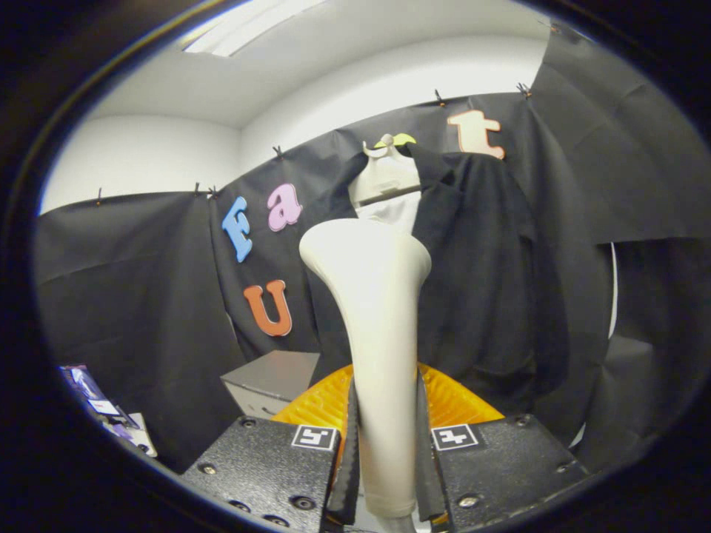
**Could you figure out which of the spot at (269, 317) and the dark jacket at (480, 266) is farther away?
A) the dark jacket at (480, 266) B) the spot at (269, 317)**
B

**Could you figure out which of the spot at (340, 323) and the spot at (244, 376) is farther away?
A) the spot at (340, 323) B) the spot at (244, 376)**
B

**Could you figure out which of the spot at (529, 354) and the spot at (295, 358) is farther away?
A) the spot at (295, 358) B) the spot at (529, 354)**
A

**Could you figure out which of the spot at (463, 130) and the spot at (549, 277) is farther away?
A) the spot at (463, 130) B) the spot at (549, 277)**
A

**Roughly how far is the dark jacket at (480, 266) from the spot at (463, 130) in the actual scene?
A) 38.7 cm B) 72.9 cm C) 20.5 cm**
B

**Tell me how far it is between the spot at (269, 317) and the spot at (244, 376).
A) 48.8 cm B) 13.7 cm C) 92.1 cm D) 25.9 cm**
A

